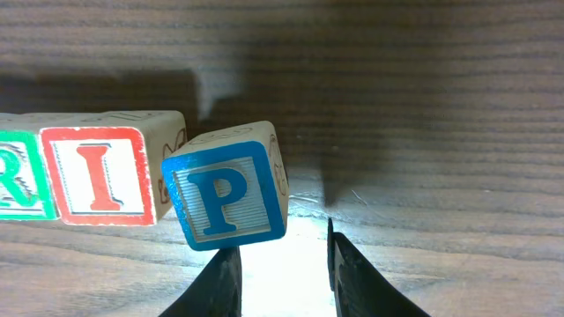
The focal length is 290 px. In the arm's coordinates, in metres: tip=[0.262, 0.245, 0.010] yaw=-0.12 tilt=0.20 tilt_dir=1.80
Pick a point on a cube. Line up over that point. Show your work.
Cube: pixel (224, 173)
Spot straight below the gripper: (282, 230)
Gap right in the picture ≈ -0.013 m
Gap up in the picture ≈ 0.035 m
Picture right, in the arm's axes = (cos(yaw), sin(yaw)) = (cos(-0.12), sin(-0.12)) = (0.993, -0.120)
Picture up, in the arm's axes = (-sin(yaw), cos(yaw)) = (0.120, 0.993)
Move = gap right * picture right + gap up * picture up = -0.013 * (0.993, -0.120) + 0.035 * (0.120, 0.993) = (-0.009, 0.036) m
Goal = tip + move = (0.262, 0.245) + (-0.009, 0.036) = (0.253, 0.281) m
Distance to move = sqrt((-0.009)^2 + 0.036^2) = 0.037 m
Lined up before moving (within 0.02 m)? 0.037 >= 0.02, so no
